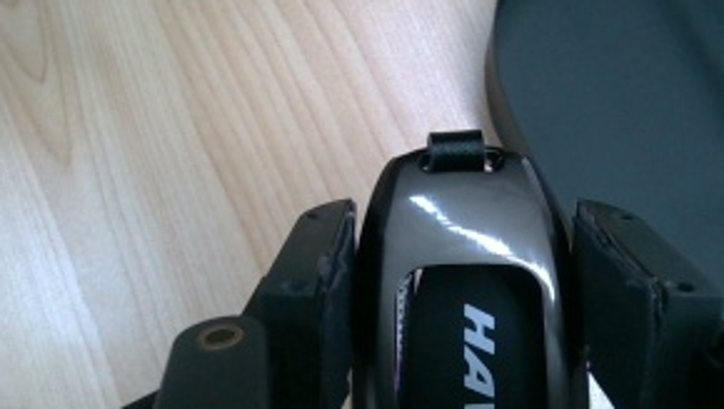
Query: In this photo, does the point at (243, 133) lie less than 0.3 metres from the point the shot was taken from? True or false?
Result: true
Query: Quick check: how far is the point at (238, 115) from the point at (607, 220)? (Unit: m)
Result: 0.177 metres
Query: Need to know if the point at (523, 73) is further from the camera than the point at (607, 220). True or false?
Result: true
